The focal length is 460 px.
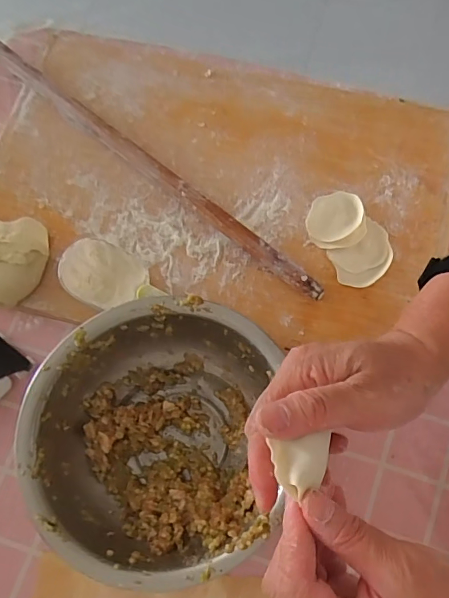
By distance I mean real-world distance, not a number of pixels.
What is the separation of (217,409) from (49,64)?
522mm

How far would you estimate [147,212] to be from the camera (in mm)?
615

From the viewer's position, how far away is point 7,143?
0.683 m

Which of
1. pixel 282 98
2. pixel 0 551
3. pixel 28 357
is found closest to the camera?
pixel 0 551

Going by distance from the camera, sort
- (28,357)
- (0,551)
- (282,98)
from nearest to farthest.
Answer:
(0,551)
(28,357)
(282,98)

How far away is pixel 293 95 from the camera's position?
0.664 m

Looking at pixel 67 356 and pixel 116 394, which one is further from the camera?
pixel 116 394

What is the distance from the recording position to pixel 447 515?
1.494 ft

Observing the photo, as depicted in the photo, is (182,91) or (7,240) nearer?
(7,240)

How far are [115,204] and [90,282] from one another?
120 mm

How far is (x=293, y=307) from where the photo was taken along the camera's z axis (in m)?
0.544

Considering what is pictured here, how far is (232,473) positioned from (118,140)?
43.7 cm

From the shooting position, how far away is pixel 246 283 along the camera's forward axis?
562mm

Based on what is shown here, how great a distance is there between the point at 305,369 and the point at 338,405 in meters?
0.028

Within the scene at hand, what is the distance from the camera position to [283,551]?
0.655 ft

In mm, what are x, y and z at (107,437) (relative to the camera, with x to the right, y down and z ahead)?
(-127, 154, 502)

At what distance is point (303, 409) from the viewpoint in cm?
22.2

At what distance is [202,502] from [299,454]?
28.4 centimetres

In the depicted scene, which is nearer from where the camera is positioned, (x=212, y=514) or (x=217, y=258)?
(x=212, y=514)

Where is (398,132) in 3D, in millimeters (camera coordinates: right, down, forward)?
(234, -216, 626)

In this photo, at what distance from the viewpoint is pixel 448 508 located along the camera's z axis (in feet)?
1.505

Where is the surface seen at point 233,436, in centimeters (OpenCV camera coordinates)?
(1.0, 15.8, 50.4)
